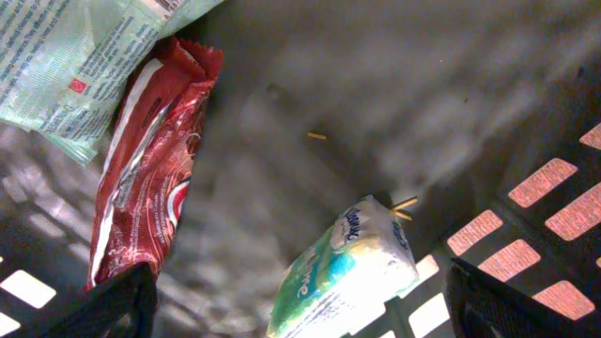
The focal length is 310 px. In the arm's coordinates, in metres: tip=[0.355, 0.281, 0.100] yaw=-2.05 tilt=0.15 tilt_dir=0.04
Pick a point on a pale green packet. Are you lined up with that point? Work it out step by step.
Pale green packet: at (76, 65)
Where the gripper would land: (309, 183)
Error right in the image ≈ -0.091 m
Error up in the image ≈ 0.062 m
Image right, in the arm's axes = (cos(yaw), sin(yaw)) = (cos(-2.05), sin(-2.05)) = (-0.461, -0.887)
Image up, in the arm's axes = (-sin(yaw), cos(yaw)) = (0.887, -0.461)
Move = error right × image right + error up × image up = -0.091 × (-0.461, -0.887) + 0.062 × (0.887, -0.461) = (0.097, 0.052) m
Target = tip + move = (0.355, 0.281) + (0.097, 0.052) = (0.452, 0.333) m
Length of the move = √(0.097² + 0.052²) = 0.110 m
Lined up (within 0.02 m)? 0.110 ≥ 0.02, so no
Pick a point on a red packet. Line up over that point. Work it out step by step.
Red packet: at (141, 188)
Where the gripper would land: (309, 183)
Error right in the image ≈ -0.083 m
Error up in the image ≈ 0.004 m
Image right, in the arm's axes = (cos(yaw), sin(yaw)) = (cos(-2.05), sin(-2.05)) = (-0.461, -0.887)
Image up, in the arm's axes = (-sin(yaw), cos(yaw)) = (0.887, -0.461)
Move = error right × image right + error up × image up = -0.083 × (-0.461, -0.887) + 0.004 × (0.887, -0.461) = (0.042, 0.072) m
Target = tip + move = (0.355, 0.281) + (0.042, 0.072) = (0.397, 0.353) m
Length of the move = √(0.042² + 0.072²) = 0.083 m
Already lined up (within 0.02 m)? 0.083 ≥ 0.02, so no
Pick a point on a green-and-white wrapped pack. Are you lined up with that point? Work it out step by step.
Green-and-white wrapped pack: at (347, 272)
Where the gripper would land: (309, 183)
Error right in the image ≈ 0.019 m
Error up in the image ≈ -0.019 m
Image right, in the arm's axes = (cos(yaw), sin(yaw)) = (cos(-2.05), sin(-2.05)) = (-0.461, -0.887)
Image up, in the arm's axes = (-sin(yaw), cos(yaw)) = (0.887, -0.461)
Move = error right × image right + error up × image up = 0.019 × (-0.461, -0.887) + (-0.019) × (0.887, -0.461) = (-0.026, -0.008) m
Target = tip + move = (0.355, 0.281) + (-0.026, -0.008) = (0.329, 0.273) m
Length of the move = √((-0.026)² + (-0.008)²) = 0.027 m
Lined up (within 0.02 m)? 0.027 ≥ 0.02, so no
